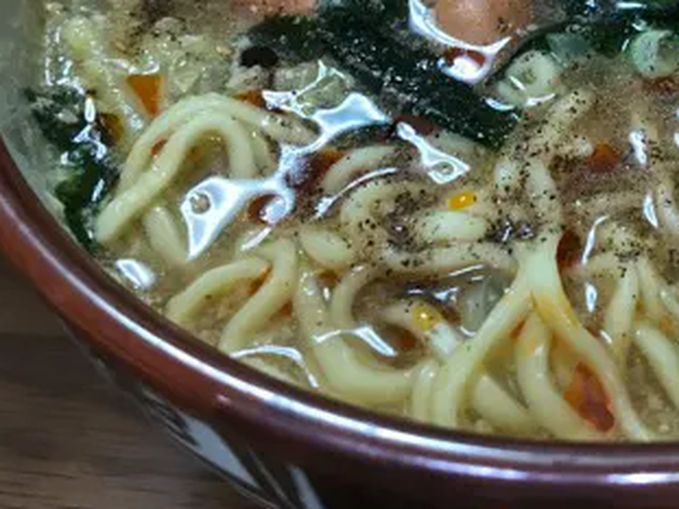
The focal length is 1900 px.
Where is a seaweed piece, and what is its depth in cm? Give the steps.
Position in the image: (385, 57)
Edge pixels: (267, 18), (511, 127)
Size in pixels = sqrt((511 - 267)**2 + (127 - 18)**2) = 267 px
Real size ~ 4.2 cm
Distance = focal length * real size / size in pixels = 1900 * 4.2 / 267 = 29.9 cm
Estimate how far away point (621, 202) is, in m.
0.28
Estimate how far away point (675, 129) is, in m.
0.29
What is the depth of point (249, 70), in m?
0.29
